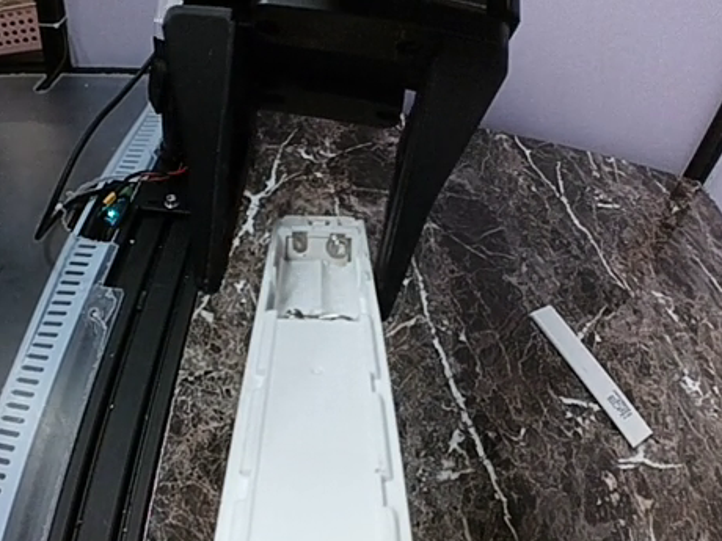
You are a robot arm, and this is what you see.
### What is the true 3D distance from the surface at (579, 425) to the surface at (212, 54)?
38.4 centimeters

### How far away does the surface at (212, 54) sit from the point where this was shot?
13.1 centimeters

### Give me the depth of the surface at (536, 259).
52.7 centimeters

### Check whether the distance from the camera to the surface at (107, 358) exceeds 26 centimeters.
yes

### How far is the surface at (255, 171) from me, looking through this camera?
54.6 centimeters

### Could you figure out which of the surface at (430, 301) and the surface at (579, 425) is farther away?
the surface at (430, 301)

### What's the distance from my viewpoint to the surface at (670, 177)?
73.9 centimeters

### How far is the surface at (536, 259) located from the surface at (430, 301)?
14.1 centimeters

